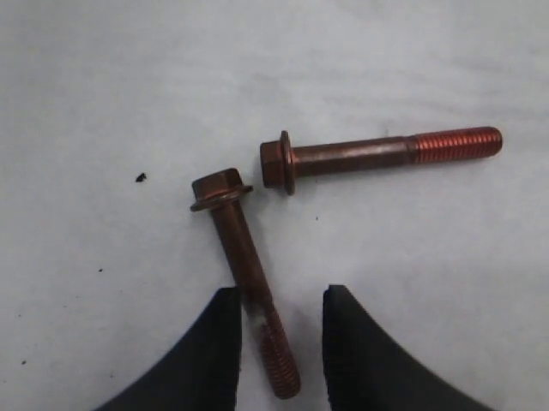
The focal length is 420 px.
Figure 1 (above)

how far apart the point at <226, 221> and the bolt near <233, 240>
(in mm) 7 mm
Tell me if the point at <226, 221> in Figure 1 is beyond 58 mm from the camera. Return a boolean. true
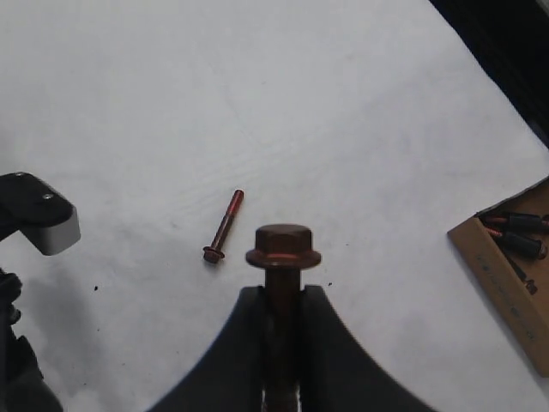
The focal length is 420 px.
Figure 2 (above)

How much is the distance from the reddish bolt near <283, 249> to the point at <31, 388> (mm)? 180 mm
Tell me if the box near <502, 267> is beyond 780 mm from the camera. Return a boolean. false
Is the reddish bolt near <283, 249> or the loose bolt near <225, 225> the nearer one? the reddish bolt
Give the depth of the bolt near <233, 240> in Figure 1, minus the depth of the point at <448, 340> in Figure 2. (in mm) -249 mm
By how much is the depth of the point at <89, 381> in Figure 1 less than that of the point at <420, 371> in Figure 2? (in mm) 222 mm
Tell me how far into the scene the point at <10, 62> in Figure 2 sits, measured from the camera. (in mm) 431 mm
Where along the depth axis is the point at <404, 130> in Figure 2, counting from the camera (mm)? 459 mm
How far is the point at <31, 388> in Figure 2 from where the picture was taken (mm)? 204 mm
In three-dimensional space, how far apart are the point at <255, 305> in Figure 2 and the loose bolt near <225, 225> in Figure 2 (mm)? 298 mm
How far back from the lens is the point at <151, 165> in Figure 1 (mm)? 148 mm
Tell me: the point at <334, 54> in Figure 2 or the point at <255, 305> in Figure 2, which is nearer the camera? the point at <255, 305> in Figure 2
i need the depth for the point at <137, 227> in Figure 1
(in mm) 148 mm
